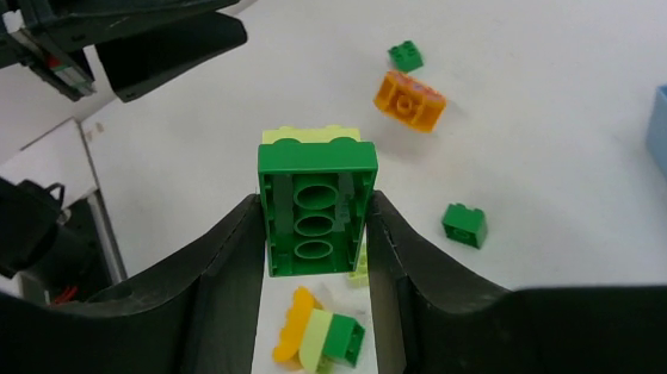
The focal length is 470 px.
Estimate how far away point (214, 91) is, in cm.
67.2
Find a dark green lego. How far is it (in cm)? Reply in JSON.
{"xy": [465, 226], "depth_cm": 38.5}
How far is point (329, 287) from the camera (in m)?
0.426
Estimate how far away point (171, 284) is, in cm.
7.9
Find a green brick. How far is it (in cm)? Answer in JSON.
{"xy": [344, 343], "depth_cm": 36.1}
